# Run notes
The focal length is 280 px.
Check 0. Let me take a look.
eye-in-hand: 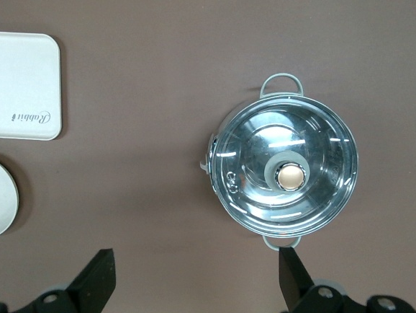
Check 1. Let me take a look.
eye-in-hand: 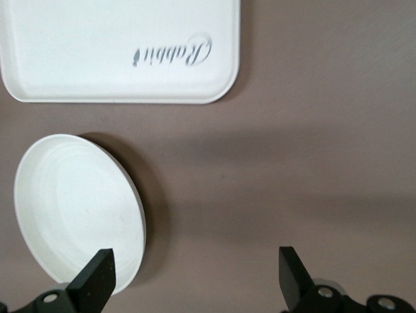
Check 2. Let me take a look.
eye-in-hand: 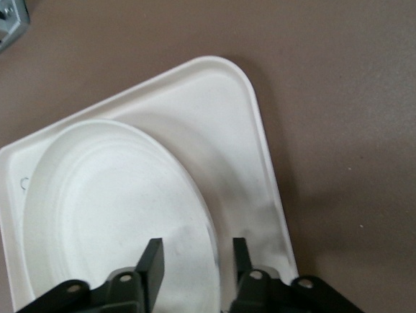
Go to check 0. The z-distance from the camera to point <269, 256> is six hundred twenty-seven millimetres.
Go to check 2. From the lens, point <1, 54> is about three hundred ten millimetres away.
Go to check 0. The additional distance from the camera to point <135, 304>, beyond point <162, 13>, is one hundred sixteen millimetres.
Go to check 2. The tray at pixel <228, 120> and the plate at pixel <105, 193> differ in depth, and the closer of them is the tray.
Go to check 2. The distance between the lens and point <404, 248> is one hundred thirty-nine millimetres.
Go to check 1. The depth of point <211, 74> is two hundred fifty millimetres.
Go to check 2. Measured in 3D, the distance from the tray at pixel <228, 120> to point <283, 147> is thirty-eight millimetres.
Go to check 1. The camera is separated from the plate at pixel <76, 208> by three hundred fifty millimetres.
